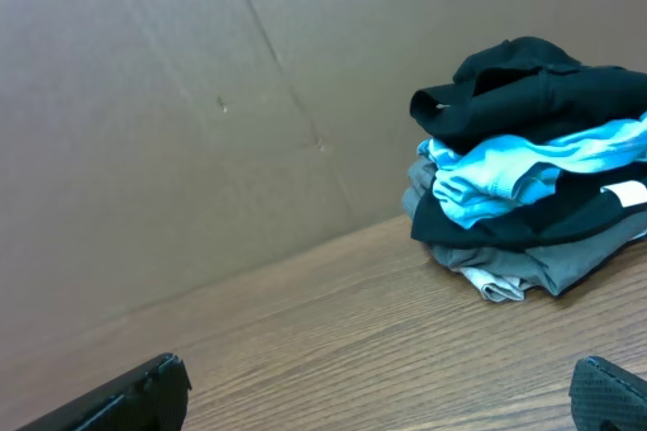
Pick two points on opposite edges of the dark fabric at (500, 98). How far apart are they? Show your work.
True size: about 19.8 cm
Endpoints: (416, 121), (617, 67)
Size in pixels = sqrt((617 - 416)^2 + (121 - 67)^2) = 208 px
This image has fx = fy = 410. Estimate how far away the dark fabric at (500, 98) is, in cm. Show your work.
Distance from the camera = focal length * true size / size in pixels = 410 * 19.8 / 208 = 39.0 cm
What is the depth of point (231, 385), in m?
0.433
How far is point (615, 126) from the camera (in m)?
0.355
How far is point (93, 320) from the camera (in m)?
0.742
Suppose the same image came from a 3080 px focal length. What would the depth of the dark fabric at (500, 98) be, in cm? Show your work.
Distance from the camera = focal length * true size / size in pixels = 3080 * 19.8 / 208 = 293.2 cm
